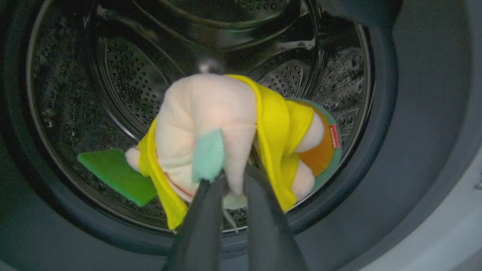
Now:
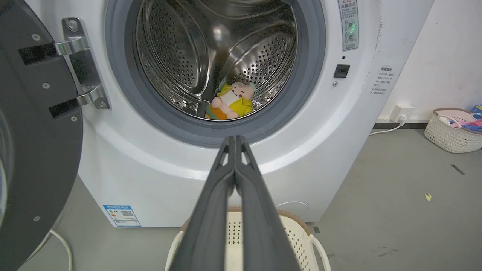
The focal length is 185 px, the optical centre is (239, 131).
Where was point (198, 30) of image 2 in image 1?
[178, 71]
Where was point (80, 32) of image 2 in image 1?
out of view
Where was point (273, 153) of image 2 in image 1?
out of view
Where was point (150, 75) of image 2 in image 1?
[86, 182]
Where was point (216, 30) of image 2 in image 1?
[203, 67]
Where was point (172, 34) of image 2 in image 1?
[143, 81]
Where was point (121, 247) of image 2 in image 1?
out of view
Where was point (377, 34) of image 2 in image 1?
out of view
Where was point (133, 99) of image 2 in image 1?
out of view
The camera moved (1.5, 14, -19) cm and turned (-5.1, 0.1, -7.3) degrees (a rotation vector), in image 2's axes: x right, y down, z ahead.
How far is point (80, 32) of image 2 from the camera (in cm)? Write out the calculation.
Same point in image 1: out of view, so can't triangulate
Depth by eye ≈ 25.1 cm
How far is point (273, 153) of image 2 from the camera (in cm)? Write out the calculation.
Same point in image 1: out of view, so can't triangulate
Depth by eye ≈ 40.7 cm
